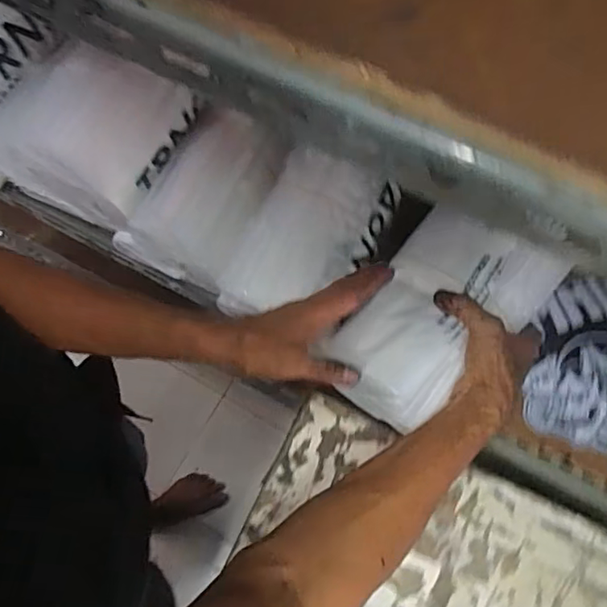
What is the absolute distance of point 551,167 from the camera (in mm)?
249

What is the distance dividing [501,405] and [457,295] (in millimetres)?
116

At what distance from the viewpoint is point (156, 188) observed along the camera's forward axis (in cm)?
55.4

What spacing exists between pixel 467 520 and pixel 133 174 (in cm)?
50.1

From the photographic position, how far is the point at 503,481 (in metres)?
0.61

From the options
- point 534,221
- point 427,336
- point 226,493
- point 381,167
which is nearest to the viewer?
point 534,221

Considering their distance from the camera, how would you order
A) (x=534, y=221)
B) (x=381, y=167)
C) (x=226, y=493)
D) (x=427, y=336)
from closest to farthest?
1. (x=534, y=221)
2. (x=427, y=336)
3. (x=381, y=167)
4. (x=226, y=493)

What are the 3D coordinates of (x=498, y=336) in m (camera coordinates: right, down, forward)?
(0.170, 0.030, 0.494)

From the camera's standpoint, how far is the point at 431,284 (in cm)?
55.2

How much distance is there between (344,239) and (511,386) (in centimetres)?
21.4

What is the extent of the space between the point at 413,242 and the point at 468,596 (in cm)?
37.9

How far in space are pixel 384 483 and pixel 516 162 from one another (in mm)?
255

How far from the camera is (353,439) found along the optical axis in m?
0.63

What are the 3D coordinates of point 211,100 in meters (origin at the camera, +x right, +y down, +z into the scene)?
(-0.094, -0.204, 0.576)

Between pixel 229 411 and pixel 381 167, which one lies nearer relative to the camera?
pixel 381 167

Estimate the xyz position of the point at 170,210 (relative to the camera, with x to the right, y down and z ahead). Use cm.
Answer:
(-13.2, -9.1, 55.4)

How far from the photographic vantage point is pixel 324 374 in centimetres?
45.9

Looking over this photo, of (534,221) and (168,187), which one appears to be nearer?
(534,221)

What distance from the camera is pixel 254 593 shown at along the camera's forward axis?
33.7 centimetres

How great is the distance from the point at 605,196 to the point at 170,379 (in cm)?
128.2

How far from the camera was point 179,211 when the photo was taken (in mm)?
557

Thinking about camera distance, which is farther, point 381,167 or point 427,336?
point 381,167

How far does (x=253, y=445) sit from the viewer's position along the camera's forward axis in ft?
4.46
